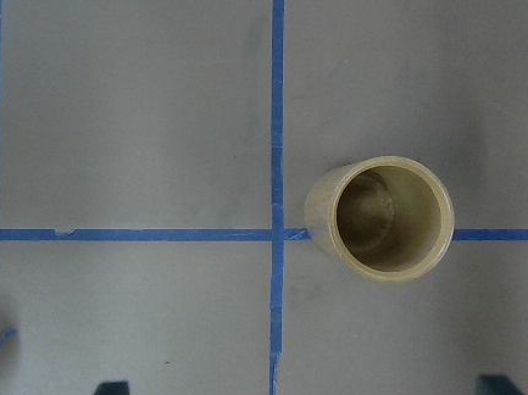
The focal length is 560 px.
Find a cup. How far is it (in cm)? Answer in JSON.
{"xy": [378, 212], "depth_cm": 48.2}
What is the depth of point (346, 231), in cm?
48.5
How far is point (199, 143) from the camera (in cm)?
49.0
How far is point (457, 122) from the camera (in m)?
0.499
